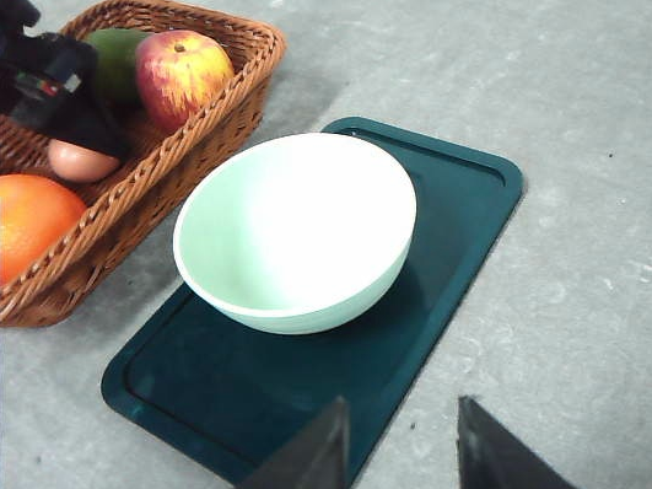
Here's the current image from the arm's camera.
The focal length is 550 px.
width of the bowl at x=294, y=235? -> 0.130 m
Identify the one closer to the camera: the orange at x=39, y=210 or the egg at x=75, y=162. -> the orange
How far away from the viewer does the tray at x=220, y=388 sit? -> 0.315 m
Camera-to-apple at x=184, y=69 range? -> 0.379 m
